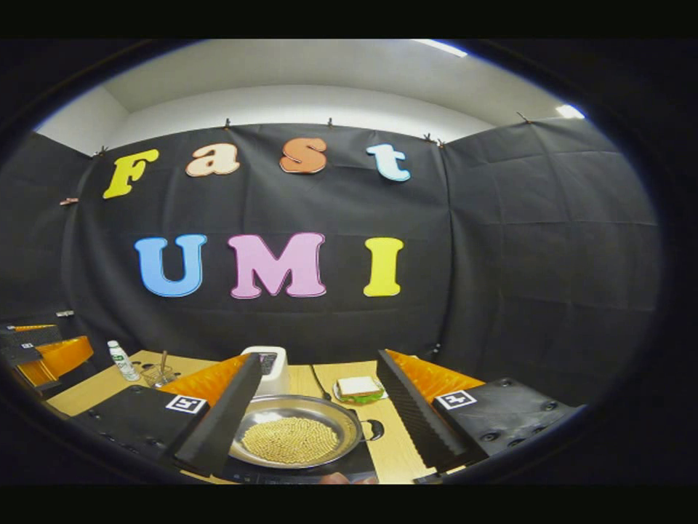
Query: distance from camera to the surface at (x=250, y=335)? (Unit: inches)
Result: roughly 28.0 inches
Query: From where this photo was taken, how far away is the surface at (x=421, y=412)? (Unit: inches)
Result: roughly 2.5 inches
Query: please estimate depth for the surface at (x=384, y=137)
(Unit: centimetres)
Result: roughly 80.2 centimetres
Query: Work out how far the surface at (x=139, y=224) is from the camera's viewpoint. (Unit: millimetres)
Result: roughly 571 millimetres
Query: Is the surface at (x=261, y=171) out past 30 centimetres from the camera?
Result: yes
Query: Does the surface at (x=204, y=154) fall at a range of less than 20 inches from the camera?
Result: no
